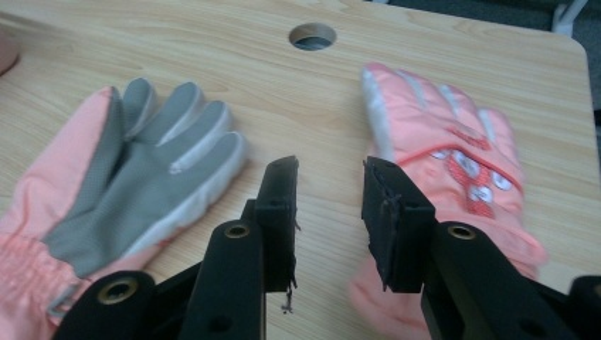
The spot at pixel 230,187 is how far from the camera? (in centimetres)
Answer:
22.1 centimetres
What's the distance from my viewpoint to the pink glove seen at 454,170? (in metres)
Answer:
0.170 metres
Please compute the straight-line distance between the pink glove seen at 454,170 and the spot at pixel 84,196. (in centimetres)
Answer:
21.1 centimetres
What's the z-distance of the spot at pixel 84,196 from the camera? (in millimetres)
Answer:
177 millimetres
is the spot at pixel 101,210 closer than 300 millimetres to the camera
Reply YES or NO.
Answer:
YES
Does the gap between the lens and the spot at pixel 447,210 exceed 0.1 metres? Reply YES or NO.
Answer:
YES
